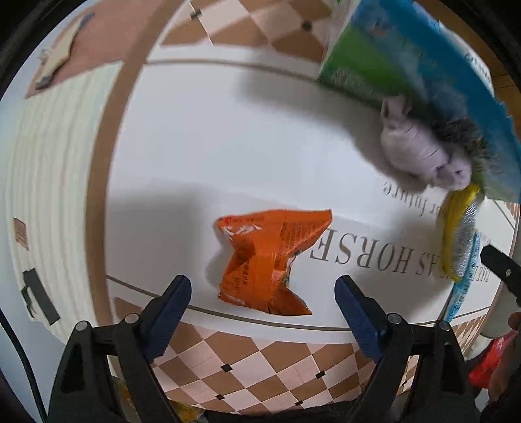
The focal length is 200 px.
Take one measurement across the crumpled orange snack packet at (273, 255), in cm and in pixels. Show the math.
True size ≈ 7.2 cm
Endpoints: (273, 209), (273, 314)
Apparent size = 314 - 209 = 105 px
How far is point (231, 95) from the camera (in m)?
0.130
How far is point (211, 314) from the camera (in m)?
0.159
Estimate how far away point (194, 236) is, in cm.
14.7
